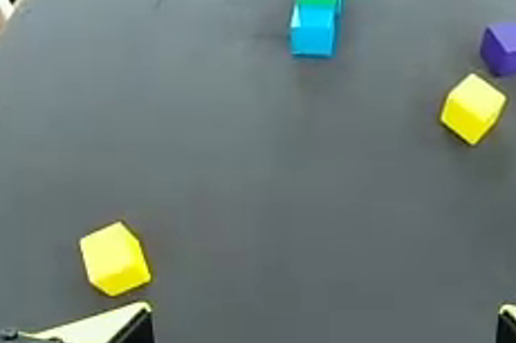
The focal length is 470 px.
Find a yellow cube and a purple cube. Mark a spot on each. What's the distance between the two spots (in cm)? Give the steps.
Yellow cube: at (472, 106), depth ~ 30.3 cm
Purple cube: at (508, 45), depth ~ 33.2 cm
Offset in the image plane ~ 6.3 cm
Depth offset = 33.2 - 30.3 = 2.9 cm
Straight-line distance = sqrt(offset in the image plane**2 + depth offset**2) = sqrt(6.3**2 + 2.9**2) = 6.9 cm
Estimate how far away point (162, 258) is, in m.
0.284
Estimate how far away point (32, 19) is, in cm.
41.9
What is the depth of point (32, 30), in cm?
41.0
